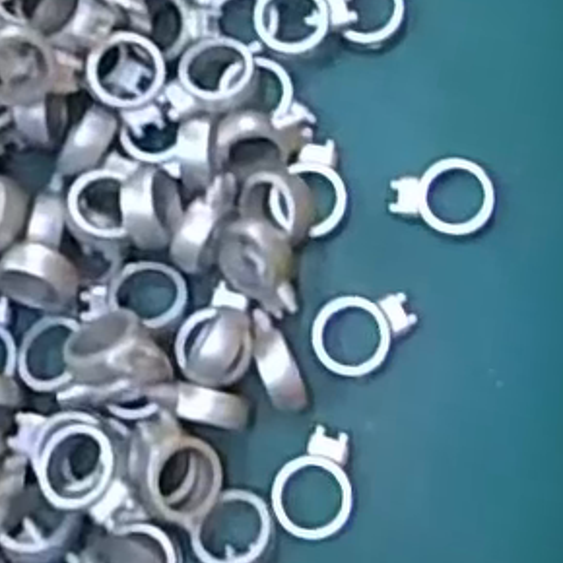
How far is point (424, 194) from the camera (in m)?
0.391
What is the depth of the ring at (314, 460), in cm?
37.8
